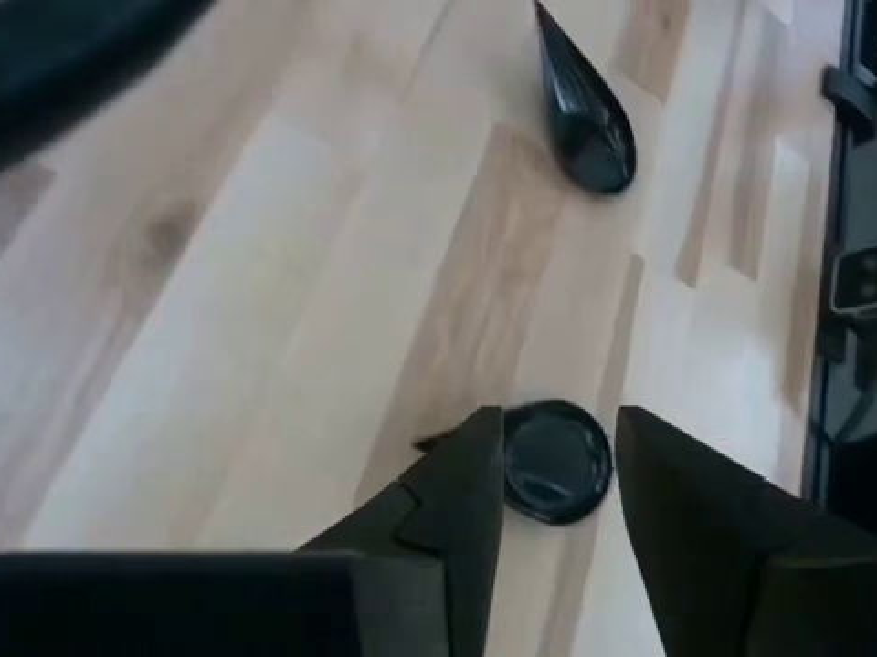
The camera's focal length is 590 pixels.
1. Give the straight-line distance between the mini plate near (554, 462) and the tool tip. Give it in inches. Return JSON.
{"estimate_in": 5.9}
